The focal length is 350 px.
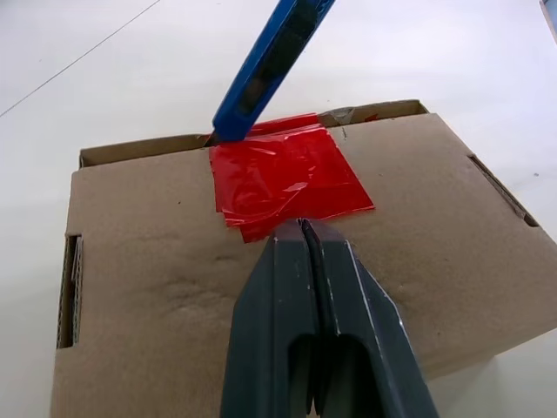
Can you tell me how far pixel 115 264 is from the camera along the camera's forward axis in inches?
3.92

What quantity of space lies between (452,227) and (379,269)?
3.2cm

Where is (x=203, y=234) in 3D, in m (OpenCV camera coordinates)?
(-0.023, 0.007, 0.106)

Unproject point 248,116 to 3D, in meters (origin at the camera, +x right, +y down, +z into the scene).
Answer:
(-0.011, -0.036, 0.131)

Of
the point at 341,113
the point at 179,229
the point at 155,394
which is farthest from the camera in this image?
the point at 341,113

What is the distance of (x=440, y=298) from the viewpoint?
9.6 cm

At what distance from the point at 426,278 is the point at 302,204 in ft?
0.146

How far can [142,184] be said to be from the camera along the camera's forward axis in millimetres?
119

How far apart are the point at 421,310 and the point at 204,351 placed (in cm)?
5.9

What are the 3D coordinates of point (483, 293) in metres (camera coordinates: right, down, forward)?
(0.059, 0.024, 0.098)

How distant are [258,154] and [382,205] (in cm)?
4.9

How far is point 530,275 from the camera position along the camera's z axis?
0.336ft

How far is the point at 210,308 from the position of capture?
0.299 ft

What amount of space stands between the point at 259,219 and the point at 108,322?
2.01 inches

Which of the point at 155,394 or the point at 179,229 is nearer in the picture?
the point at 155,394

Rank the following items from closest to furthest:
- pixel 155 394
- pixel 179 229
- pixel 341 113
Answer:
pixel 155 394
pixel 179 229
pixel 341 113

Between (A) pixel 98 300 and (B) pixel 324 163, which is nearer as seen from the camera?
(A) pixel 98 300

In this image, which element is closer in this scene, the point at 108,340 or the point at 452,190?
the point at 108,340

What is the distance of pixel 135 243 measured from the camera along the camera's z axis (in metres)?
0.104

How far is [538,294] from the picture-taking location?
0.323 feet

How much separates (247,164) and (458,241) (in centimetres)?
7.6

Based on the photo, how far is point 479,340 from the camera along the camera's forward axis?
0.295 ft

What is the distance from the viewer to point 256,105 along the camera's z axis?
130 mm
